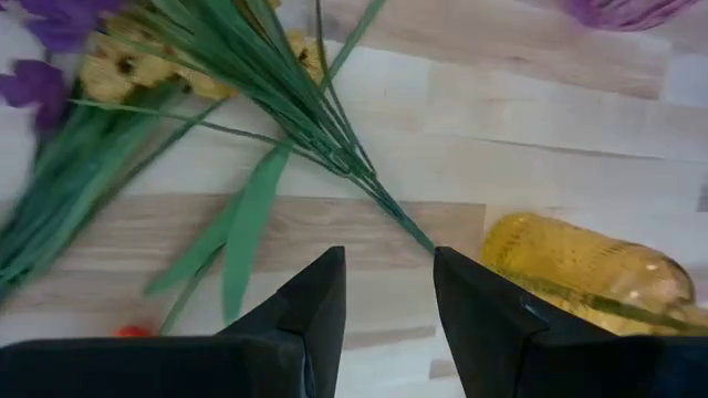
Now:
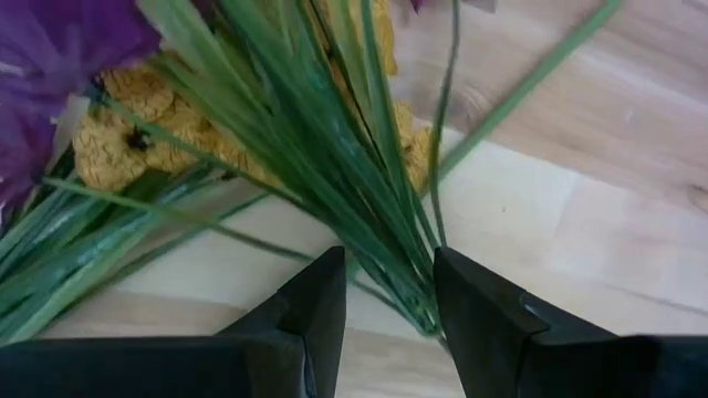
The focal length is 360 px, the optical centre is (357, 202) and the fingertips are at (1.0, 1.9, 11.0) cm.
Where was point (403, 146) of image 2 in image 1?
[298, 53]
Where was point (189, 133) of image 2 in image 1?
[160, 58]
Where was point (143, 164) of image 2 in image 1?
[130, 82]
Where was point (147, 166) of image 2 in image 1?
[133, 83]
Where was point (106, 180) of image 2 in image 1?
[109, 99]
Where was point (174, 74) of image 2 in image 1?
[144, 18]
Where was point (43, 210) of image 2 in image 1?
[70, 126]
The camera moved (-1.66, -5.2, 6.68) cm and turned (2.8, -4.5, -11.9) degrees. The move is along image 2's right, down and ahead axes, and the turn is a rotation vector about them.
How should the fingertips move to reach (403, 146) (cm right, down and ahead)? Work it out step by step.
In image 1: (298, 53)
Lens distortion: small
Without the rotation = (298, 53) rotated by (-2.8, 4.5, 11.9) degrees = (357, 68)
Shift in y = 68 - 146 = -78 px
Pixels from centre = 68 - 202 = -134 px
Depth = (focal length · move down - pixels from centre · move ahead) / shift = (360 · (-5.2) - (-134) · 6.68) / (-78) = (-1872 - (-895.12)) / (-78) = -976.88 / (-78) = 12.5 cm
Right of the camera = (x - centre x) · depth / focal length = (403 - 357) · 12.5 / 360 = 1.6 cm
Down from the camera = (y - centre y) · depth / focal length = (146 - 202) · 12.5 / 360 = -1.9 cm
From the fingertips = (right, down, depth) - fingertips = (1.6, -1.9, 12.5) - (1.0, 1.9, 11.0) = (0.6, -3.8, 1.5) cm
Would closing now pinch that exact spot? no
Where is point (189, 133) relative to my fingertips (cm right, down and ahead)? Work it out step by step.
In image 1: (160, 58)
Lens distortion: small
Without the rotation = (160, 58) rotated by (-2.8, 4.5, 11.9) degrees = (228, 50)
Shift in y = 50 - 133 = -83 px
Pixels from centre = 50 - 202 = -152 px
Depth = (focal length · move down - pixels from centre · move ahead) / shift = (360 · (-5.2) - (-152) · 6.68) / (-83) = (-1872 - (-1015.36)) / (-83) = -856.64 / (-83) = 10.3 cm
Right of the camera = (x - centre x) · depth / focal length = (189 - 357) · 10.3 / 360 = -4.8 cm
Down from the camera = (y - centre y) · depth / focal length = (133 - 202) · 10.3 / 360 = -2.0 cm
From the fingertips = (right, down, depth) - fingertips = (-4.8, -2.0, 10.3) - (1.0, 1.9, 11.0) = (-5.8, -3.9, -0.7) cm
Would closing now pinch that exact spot? no
